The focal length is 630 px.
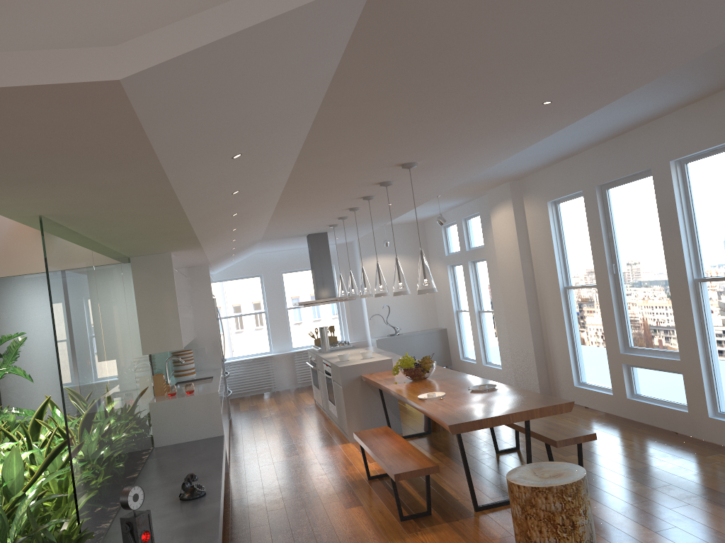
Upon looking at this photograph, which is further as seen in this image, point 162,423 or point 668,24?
point 162,423

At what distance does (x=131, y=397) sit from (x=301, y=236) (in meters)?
4.38

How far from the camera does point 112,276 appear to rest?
5212 millimetres

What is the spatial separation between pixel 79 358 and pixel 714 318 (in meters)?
4.70

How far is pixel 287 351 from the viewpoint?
11527 millimetres

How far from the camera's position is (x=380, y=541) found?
4059mm

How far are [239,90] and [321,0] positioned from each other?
0.53 meters

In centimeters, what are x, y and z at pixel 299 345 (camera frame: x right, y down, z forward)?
(-118, 138, 1168)

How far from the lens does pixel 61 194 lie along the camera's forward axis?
9.55ft

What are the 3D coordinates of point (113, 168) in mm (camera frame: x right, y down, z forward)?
(-1018, -421, 2569)

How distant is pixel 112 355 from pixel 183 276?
9.76ft

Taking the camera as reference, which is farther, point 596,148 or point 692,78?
point 596,148

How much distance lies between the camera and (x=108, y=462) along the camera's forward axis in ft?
13.6

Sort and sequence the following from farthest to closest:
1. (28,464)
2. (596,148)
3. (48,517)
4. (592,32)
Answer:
(596,148), (28,464), (48,517), (592,32)

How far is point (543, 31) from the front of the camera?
242 cm

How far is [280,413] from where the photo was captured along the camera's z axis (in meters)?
9.17

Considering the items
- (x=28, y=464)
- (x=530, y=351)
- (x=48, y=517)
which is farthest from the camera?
(x=530, y=351)

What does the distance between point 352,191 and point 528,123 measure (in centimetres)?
212

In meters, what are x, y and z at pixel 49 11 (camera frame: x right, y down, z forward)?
(-0.87, -0.72, 1.73)

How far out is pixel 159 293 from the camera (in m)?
6.26

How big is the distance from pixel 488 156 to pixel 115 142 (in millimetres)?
3303

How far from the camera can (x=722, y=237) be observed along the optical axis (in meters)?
4.89
